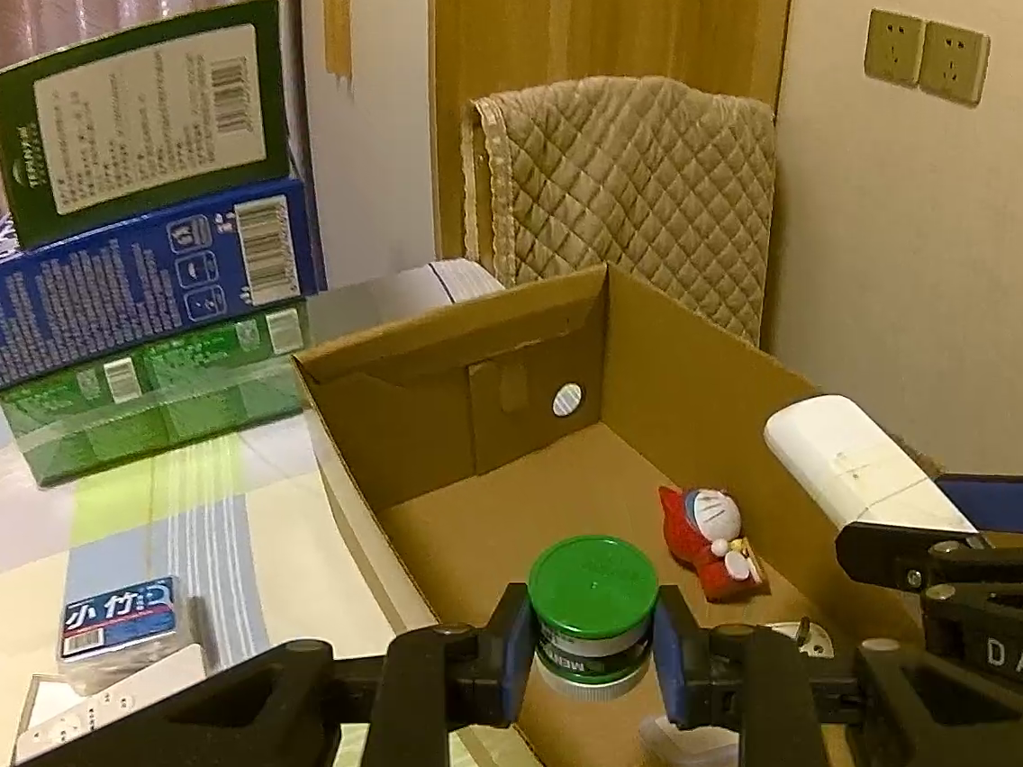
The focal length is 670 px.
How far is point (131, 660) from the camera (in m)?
0.277
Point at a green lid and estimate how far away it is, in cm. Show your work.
Pixel: (590, 586)
Edges: (529, 587), (656, 587)
Span in the image = 656 - 529 = 127 px
Actual span ≈ 2.8 cm
Distance from the camera = focal length * actual span / span in the image = 670 * 2.8 / 127 = 14.8 cm
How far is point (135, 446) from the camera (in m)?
0.426
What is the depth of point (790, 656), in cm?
9.2
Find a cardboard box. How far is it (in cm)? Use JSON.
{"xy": [455, 472], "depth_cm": 43.5}
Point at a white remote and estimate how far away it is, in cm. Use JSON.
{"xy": [185, 667], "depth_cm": 27.6}
